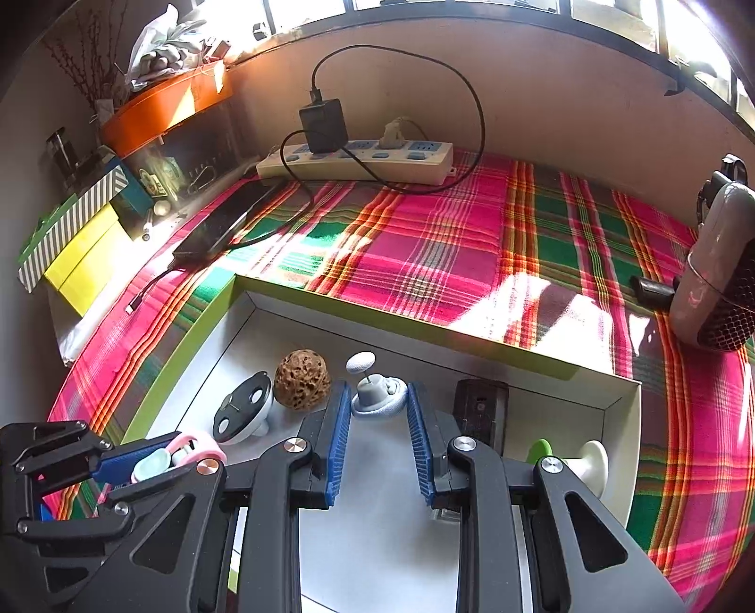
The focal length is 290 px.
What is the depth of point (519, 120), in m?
0.268
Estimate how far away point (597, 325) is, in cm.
15.1
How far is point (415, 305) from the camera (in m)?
0.182
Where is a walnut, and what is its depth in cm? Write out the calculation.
Location: (302, 379)
Edges: (281, 361), (320, 400)
Size in the image = √((320 − 281)² + (400 − 361)²) = 55 px
Actual size ≈ 2.7 cm
Depth = focal length × actual size ÷ size in the image = 290 × 2.7 ÷ 55 = 14.2 cm
